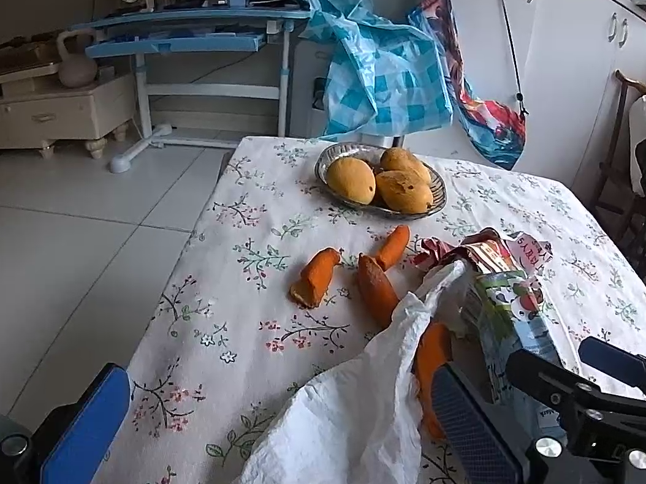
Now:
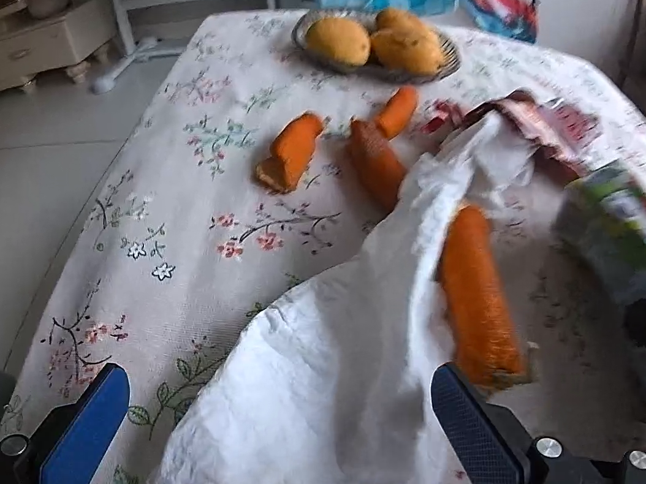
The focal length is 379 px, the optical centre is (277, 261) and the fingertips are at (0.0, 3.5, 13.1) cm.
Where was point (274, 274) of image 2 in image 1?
[305, 365]
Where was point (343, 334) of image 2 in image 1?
[352, 404]
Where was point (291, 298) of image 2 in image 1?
[320, 380]
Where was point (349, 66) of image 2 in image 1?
[358, 204]
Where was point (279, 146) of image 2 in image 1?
[308, 274]
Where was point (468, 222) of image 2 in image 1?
[437, 334]
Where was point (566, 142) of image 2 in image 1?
[522, 267]
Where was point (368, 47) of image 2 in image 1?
[374, 187]
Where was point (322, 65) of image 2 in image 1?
[338, 201]
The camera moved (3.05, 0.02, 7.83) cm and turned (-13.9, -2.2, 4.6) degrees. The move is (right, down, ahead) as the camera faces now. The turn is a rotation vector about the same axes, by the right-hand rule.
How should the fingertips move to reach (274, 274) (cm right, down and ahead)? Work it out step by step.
Match in image 1: (305, 365)
Lens distortion: small
Corrected for the turn = (305, 365) rotated by (13.9, 2.2, -4.6) degrees = (323, 268)
Shift in x = 323 − 274 = 49 px
Pixels from centre = 323 − 277 = 46 px
Depth = (focal length × move right − pixels from centre × move ahead) ÷ shift = (379 × 3.05 − 46 × 7.83) ÷ 49 = (1155.95 − 360.18) ÷ 49 = 795.77 ÷ 49 = 16.2 cm
Right of the camera = (x − centre x) × depth ÷ focal length = (274 − 277) × 16.2 ÷ 379 = -0.1 cm
Down from the camera = (y − centre y) × depth ÷ focal length = (274 − 261) × 16.2 ÷ 379 = 0.6 cm
Offset = (right, down, depth) − fingertips = (-0.1, 0.6, 16.2) − (0.0, 3.5, 13.1) = (-0.1, -2.9, 3.1) cm
Between the fingers? no
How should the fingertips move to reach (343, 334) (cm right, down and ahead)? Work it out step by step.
Match in image 1: (352, 404)
Lens distortion: too large to triangulate
Depth by eye ≈ 12.8 cm
Right of the camera = (x − centre x) × depth ÷ focal length = (343 − 277) × 12.8 ÷ 379 = 2.2 cm
Down from the camera = (y − centre y) × depth ÷ focal length = (334 − 261) × 12.8 ÷ 379 = 2.5 cm
Offset = (right, down, depth) − fingertips = (2.2, 2.5, 12.8) − (0.0, 3.5, 13.1) = (2.2, -1.0, -0.3) cm
Between the fingers? maybe
